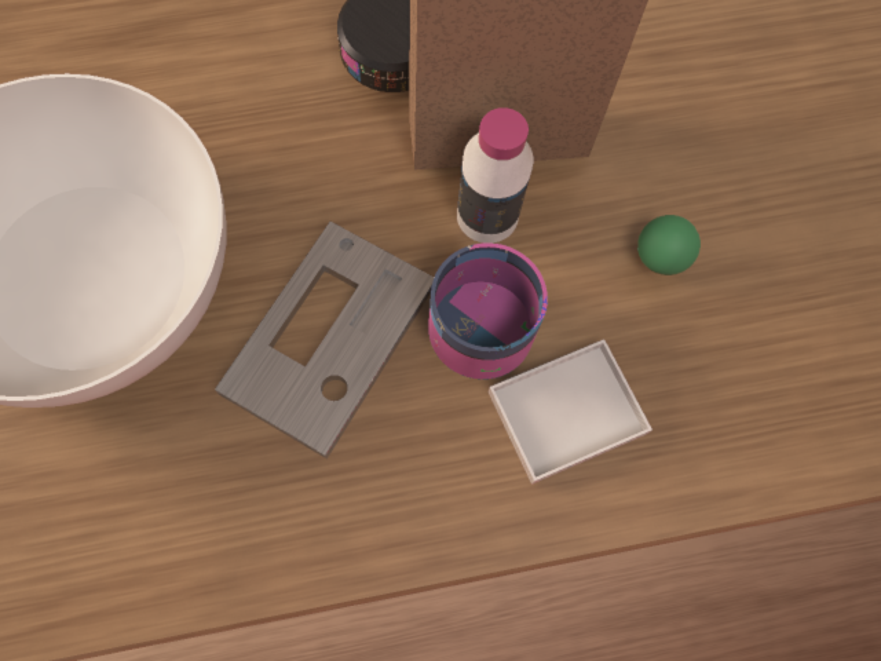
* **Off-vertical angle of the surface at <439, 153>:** 0°
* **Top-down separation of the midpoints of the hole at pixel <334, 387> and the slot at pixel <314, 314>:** 5.5 cm
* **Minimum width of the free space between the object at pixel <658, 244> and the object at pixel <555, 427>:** 6.2 cm
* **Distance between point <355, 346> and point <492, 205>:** 13.4 cm
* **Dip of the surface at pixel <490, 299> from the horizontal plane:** 0°
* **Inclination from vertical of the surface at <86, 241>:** 90°
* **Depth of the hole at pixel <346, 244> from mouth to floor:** 0.7 cm
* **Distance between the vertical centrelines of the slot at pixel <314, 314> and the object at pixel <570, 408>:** 18.8 cm
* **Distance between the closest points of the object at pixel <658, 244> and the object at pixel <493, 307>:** 8.5 cm
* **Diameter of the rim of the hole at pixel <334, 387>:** 1.8 cm
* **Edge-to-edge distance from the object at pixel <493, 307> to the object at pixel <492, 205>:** 2.9 cm
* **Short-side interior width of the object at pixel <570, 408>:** 6.6 cm
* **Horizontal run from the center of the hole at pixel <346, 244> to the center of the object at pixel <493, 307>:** 11.4 cm
